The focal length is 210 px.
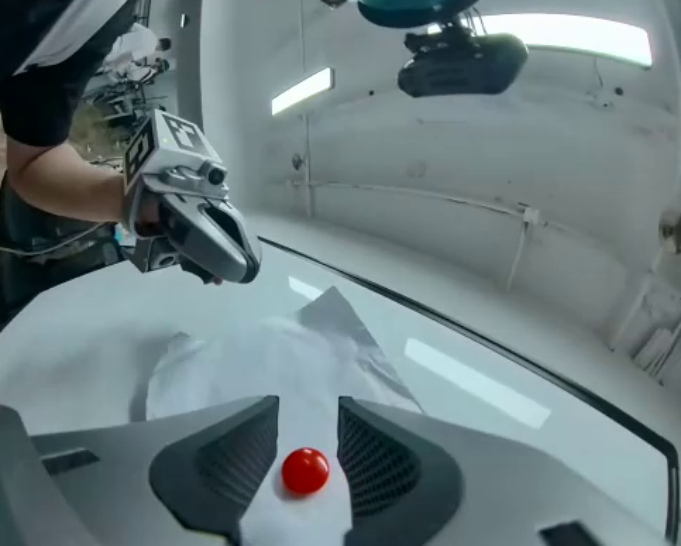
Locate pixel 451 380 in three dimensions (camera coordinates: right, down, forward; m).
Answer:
(0.106, 0.096, 0.177)

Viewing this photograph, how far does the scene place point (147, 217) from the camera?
6.44 inches

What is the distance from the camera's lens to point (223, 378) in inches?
6.09

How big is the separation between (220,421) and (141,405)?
151mm

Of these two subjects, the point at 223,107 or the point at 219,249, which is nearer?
the point at 219,249

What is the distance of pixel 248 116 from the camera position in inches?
125.16

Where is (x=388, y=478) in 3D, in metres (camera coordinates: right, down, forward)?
(0.020, 0.072, 0.057)

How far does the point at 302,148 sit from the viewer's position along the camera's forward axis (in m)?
2.734

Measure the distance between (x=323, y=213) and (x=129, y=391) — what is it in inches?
105.89

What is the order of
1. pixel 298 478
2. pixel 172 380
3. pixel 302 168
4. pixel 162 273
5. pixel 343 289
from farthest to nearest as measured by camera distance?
1. pixel 302 168
2. pixel 162 273
3. pixel 343 289
4. pixel 172 380
5. pixel 298 478

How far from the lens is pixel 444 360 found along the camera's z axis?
0.202 m

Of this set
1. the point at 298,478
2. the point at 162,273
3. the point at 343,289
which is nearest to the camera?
the point at 298,478

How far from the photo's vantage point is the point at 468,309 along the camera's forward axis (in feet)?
3.644

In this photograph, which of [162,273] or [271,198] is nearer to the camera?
[162,273]

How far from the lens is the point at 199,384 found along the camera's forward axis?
0.144 meters

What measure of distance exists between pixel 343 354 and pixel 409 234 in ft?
6.075

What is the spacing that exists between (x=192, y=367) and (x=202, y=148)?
227mm

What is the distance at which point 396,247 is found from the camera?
74.79 inches

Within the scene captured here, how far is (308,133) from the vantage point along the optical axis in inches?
102.83

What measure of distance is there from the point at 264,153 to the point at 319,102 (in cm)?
159.0

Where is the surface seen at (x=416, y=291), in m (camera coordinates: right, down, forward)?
(0.450, 0.103, 1.247)

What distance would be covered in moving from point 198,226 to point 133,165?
10.4 cm

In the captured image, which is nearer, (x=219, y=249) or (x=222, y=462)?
(x=222, y=462)
